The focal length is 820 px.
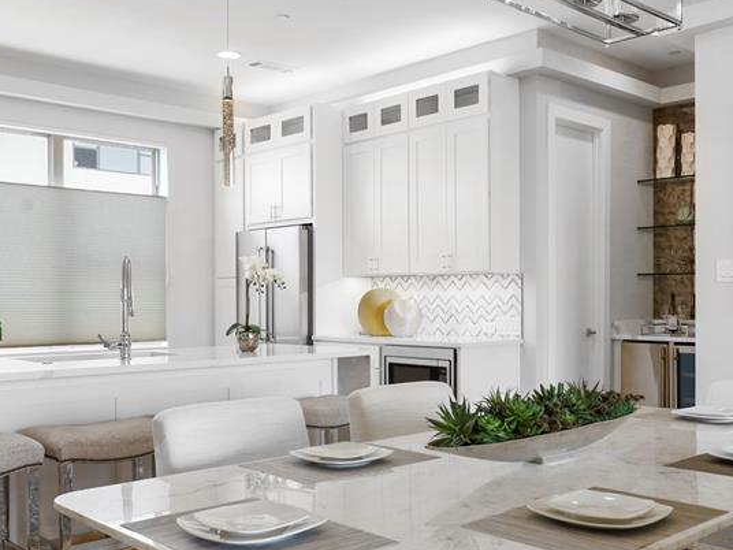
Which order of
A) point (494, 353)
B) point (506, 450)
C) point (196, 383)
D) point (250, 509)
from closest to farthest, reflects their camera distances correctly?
point (250, 509) → point (506, 450) → point (196, 383) → point (494, 353)

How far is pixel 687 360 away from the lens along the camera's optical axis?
17.1 feet

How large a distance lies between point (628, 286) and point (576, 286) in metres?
0.61

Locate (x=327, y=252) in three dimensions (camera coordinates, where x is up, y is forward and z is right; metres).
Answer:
(0.16, 6.07, -0.28)

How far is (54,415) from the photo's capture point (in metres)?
3.10

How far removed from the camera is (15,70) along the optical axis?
579cm

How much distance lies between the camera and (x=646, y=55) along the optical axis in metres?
5.66

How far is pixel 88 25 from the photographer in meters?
5.11

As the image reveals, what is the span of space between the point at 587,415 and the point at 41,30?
452 cm

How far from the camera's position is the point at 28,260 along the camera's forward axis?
620cm

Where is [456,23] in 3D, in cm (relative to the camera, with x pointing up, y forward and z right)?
(152, 504, 55)

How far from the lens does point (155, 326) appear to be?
6.78 m

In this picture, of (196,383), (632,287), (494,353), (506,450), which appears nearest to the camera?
(506,450)

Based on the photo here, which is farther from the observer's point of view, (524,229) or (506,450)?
(524,229)

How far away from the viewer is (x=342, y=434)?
3.65 meters

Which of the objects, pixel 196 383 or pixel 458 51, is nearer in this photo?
pixel 196 383

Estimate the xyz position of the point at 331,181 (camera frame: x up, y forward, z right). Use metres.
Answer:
(0.68, 6.01, -0.25)

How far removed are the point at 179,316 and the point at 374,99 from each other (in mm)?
2499

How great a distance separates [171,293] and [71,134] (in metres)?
1.47

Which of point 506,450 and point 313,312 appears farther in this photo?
point 313,312

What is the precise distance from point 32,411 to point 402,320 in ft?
9.82

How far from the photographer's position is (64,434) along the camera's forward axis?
288 centimetres

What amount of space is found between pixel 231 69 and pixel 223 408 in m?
4.28
